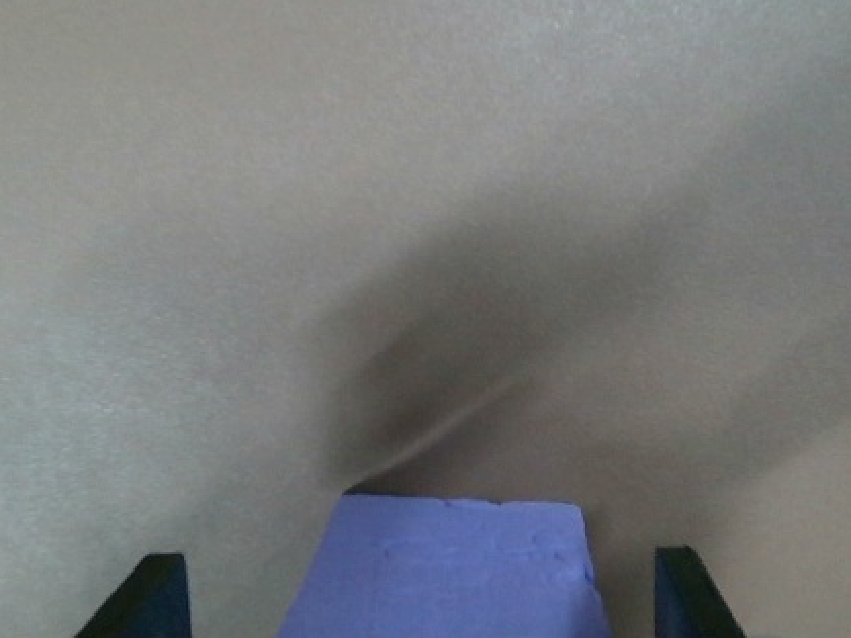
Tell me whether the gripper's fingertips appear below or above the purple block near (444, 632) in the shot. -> Above
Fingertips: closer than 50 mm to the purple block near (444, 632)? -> Yes
